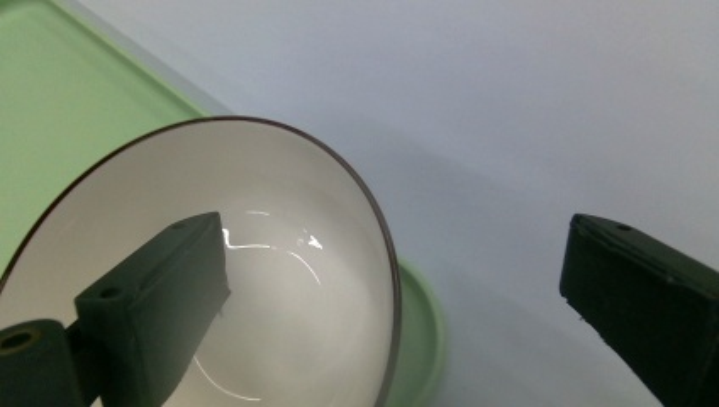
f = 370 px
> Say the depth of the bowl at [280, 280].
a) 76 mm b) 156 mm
b
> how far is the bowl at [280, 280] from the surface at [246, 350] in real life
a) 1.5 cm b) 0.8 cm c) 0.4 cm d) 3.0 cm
d
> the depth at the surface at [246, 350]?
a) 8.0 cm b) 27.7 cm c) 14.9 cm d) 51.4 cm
c
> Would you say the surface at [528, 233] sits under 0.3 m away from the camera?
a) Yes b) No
a
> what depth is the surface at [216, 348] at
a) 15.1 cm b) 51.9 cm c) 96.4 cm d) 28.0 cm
a
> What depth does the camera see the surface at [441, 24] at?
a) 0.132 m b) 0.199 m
b
